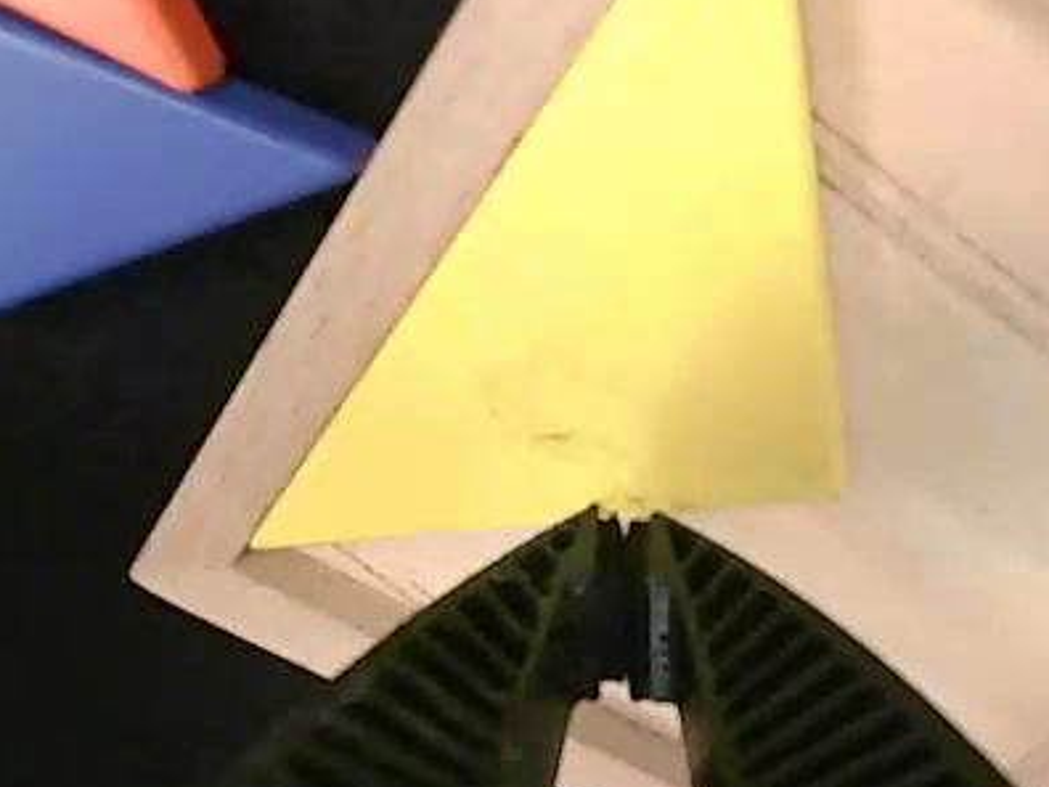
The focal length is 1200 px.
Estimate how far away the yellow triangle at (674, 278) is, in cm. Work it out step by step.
Actual span ≈ 4.3 cm
Edge pixels: (505, 164), (837, 388)
Span in the image = sqrt((837 - 505)^2 + (388 - 164)^2) = 400 px
Distance from the camera = focal length * actual span / span in the image = 1200 * 4.3 / 400 = 12.9 cm
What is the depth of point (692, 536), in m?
0.123
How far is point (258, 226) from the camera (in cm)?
12.7
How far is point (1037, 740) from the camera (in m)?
0.165
